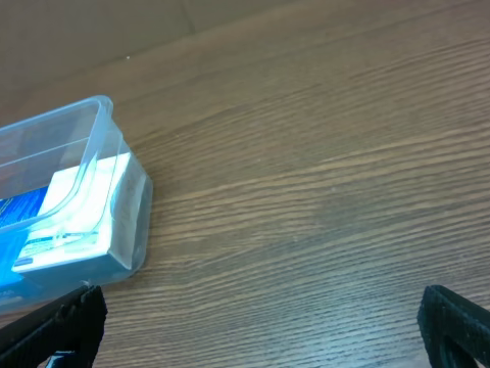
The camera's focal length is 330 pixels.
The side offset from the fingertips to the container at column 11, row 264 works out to 0.201 metres left.
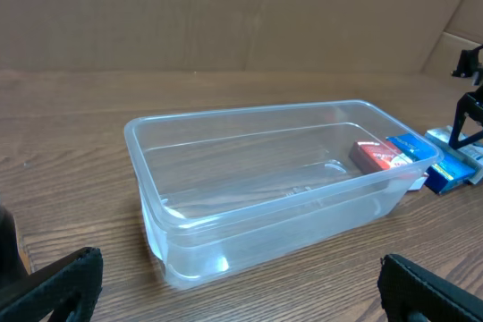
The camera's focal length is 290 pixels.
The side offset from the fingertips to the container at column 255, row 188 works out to 0.019 metres right.
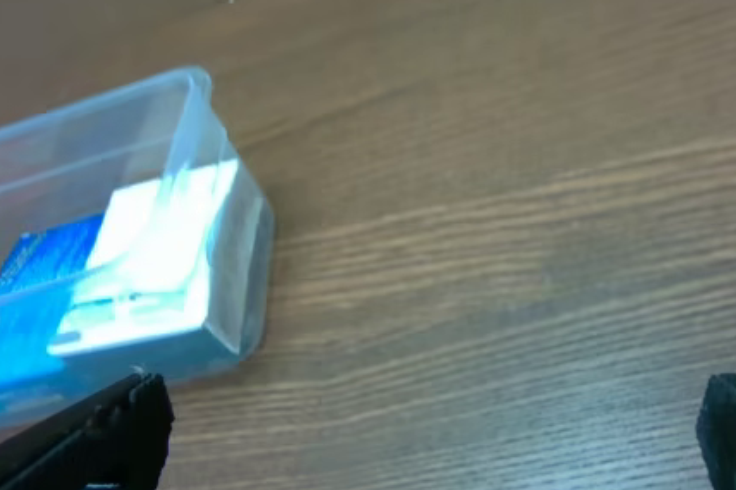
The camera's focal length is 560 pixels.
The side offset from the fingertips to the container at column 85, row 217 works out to 0.219 metres left.
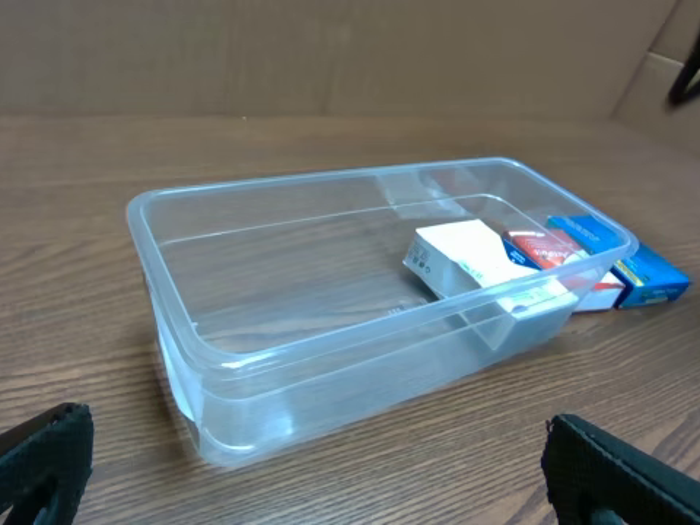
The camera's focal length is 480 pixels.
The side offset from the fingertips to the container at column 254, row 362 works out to 0.024 metres left.
